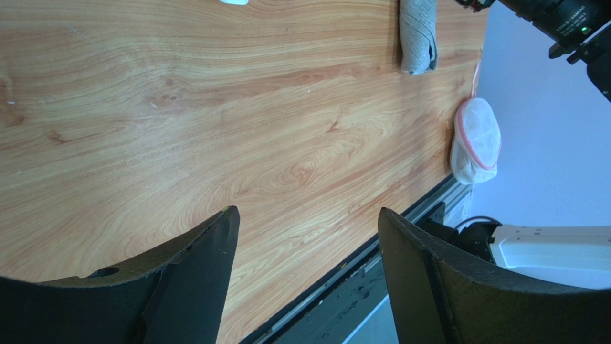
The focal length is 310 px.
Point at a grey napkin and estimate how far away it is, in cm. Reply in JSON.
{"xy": [416, 27], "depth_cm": 39.5}
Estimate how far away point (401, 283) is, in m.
0.11
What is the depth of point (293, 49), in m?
0.30
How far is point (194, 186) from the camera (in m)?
0.26
